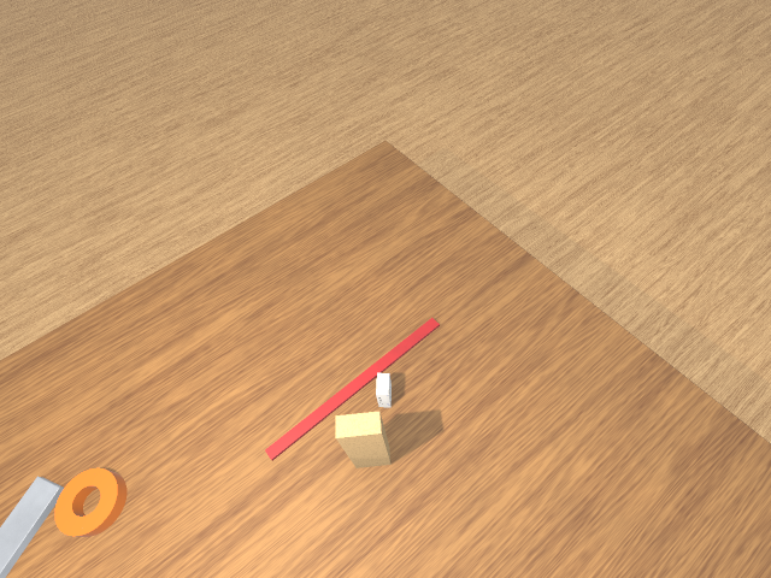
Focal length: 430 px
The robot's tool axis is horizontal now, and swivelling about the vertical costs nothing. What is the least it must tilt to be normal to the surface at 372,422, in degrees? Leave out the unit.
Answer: 90
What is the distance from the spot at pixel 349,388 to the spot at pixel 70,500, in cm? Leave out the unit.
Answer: 34.5
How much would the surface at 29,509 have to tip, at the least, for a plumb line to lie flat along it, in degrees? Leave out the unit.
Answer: 90
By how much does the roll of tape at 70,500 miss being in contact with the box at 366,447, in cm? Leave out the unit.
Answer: 27.7
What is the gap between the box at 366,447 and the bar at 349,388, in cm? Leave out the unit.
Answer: 5.6
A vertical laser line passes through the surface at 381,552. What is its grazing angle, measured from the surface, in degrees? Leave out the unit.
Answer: 90
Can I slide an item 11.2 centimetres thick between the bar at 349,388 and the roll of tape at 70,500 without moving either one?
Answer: yes
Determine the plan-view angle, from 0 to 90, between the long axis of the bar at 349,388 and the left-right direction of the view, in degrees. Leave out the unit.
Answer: 39
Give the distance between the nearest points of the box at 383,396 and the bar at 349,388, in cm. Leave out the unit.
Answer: 1.4
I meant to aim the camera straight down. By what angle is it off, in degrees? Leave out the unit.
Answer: 33
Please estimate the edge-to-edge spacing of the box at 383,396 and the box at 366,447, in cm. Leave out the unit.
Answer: 4.8
